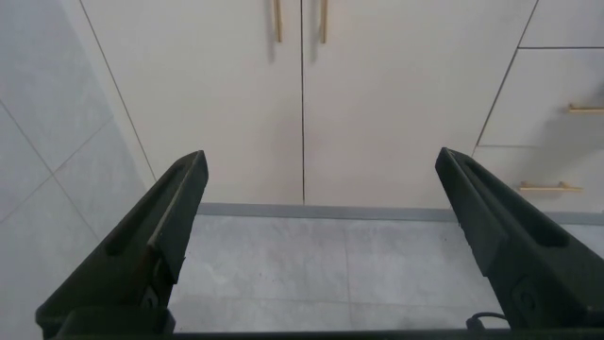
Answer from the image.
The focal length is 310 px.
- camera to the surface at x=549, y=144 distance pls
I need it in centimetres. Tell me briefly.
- Maybe 75.0 cm.
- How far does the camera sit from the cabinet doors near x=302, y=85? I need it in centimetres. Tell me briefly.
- 67.2 cm or so.
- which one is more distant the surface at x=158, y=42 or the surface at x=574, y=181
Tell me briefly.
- Probably the surface at x=574, y=181.
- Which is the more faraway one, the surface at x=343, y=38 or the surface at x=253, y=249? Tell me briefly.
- The surface at x=253, y=249, I'd say.
